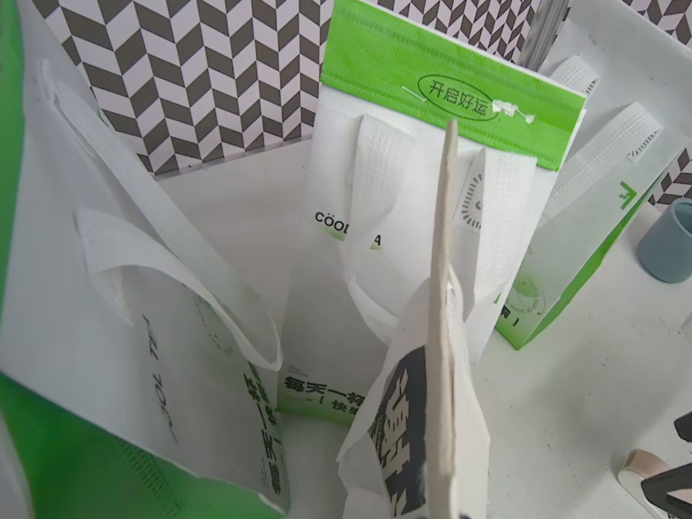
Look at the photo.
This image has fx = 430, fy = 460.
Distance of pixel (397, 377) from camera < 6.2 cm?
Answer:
no
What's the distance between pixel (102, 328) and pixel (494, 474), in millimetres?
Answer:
307 mm
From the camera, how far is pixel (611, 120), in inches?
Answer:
10.9 in
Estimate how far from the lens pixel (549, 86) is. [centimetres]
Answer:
18.2 cm
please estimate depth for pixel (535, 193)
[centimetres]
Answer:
20.1 cm
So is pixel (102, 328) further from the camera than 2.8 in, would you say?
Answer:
yes
